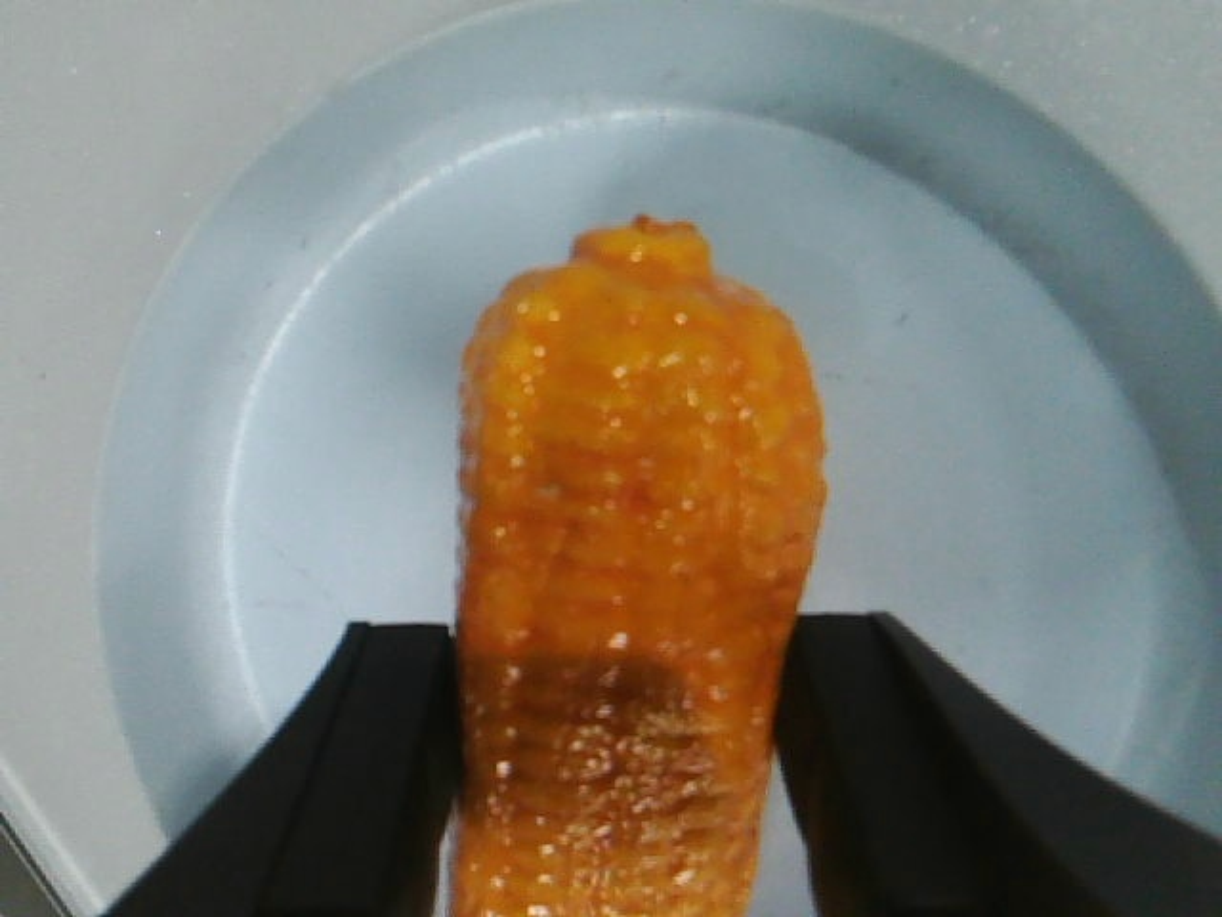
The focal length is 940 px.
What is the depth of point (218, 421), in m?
0.169
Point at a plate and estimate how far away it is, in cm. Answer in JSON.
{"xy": [1012, 335], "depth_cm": 14.2}
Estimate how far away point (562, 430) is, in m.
0.097
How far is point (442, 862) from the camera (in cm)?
10.7
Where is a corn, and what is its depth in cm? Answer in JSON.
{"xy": [642, 425], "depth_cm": 9.7}
